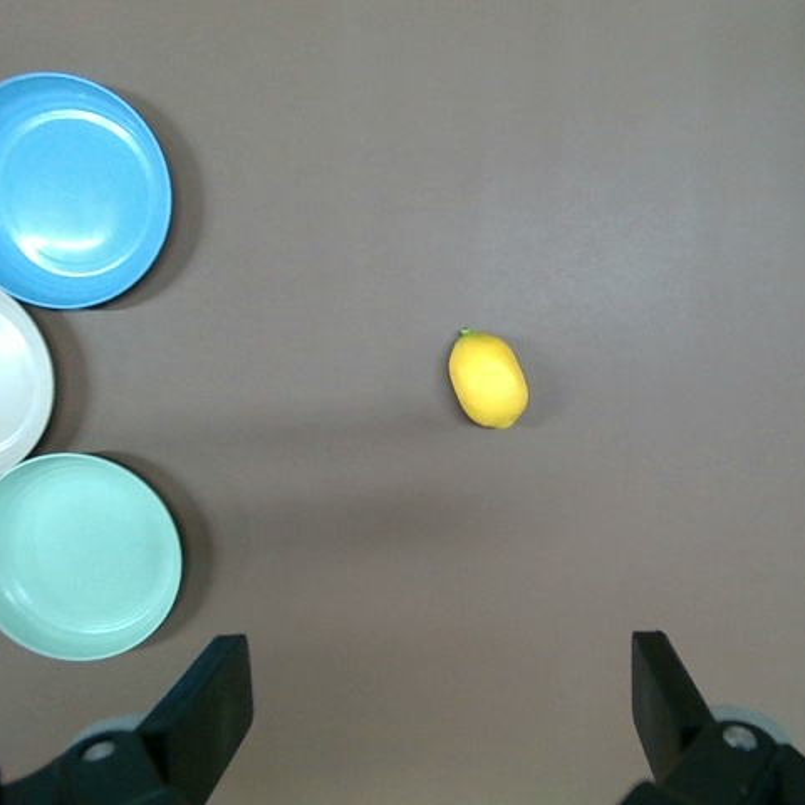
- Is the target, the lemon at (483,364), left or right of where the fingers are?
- From what I can see, right.
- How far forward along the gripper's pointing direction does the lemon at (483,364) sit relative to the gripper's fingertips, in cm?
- Approximately 38.5 centimetres.
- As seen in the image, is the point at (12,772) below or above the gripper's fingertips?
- In the image, the point at (12,772) is below the gripper's fingertips.
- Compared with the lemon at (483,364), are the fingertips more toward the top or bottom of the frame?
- The fingertips are nearer the bottom of the frame than the lemon at (483,364).
